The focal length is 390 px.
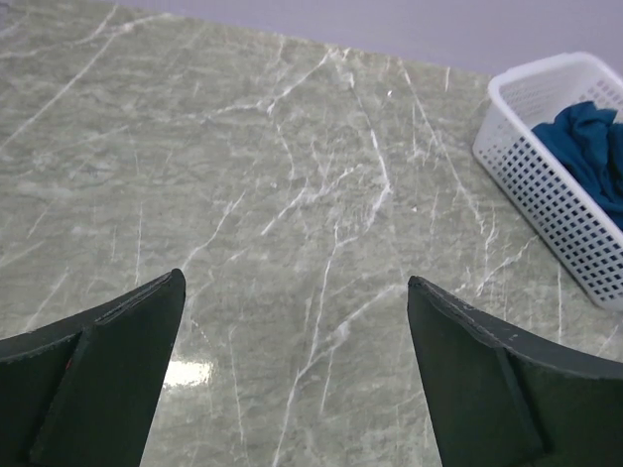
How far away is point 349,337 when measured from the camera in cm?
38.8

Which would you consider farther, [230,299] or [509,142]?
[509,142]

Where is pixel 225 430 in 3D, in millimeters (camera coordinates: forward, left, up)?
(322, 72, -166)

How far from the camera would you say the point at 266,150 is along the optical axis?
1.542ft

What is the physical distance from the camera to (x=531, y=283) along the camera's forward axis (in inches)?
18.94

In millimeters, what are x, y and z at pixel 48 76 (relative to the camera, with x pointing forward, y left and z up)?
(439, 301, 179)

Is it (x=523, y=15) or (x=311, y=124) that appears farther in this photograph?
(x=523, y=15)

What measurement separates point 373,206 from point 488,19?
368mm

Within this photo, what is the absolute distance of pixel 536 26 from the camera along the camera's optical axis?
0.602 metres

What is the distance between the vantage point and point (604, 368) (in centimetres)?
6.6

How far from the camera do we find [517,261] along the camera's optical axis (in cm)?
49.2

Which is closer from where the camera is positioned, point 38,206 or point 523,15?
point 38,206

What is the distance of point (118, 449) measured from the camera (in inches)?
3.91

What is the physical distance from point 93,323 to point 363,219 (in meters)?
0.386

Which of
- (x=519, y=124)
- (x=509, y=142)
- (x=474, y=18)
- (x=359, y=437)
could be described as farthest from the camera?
(x=474, y=18)

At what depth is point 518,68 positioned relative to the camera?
0.502 m

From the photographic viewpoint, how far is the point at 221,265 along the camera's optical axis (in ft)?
1.273

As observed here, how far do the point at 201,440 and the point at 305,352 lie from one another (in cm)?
11.5

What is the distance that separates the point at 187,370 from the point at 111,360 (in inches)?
10.34

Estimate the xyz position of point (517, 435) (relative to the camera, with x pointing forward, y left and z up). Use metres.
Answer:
(0.070, -0.038, -0.037)

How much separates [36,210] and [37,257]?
49 mm

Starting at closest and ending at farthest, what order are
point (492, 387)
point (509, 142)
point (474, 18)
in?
point (492, 387) → point (509, 142) → point (474, 18)

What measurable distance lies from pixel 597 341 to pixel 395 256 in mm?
272
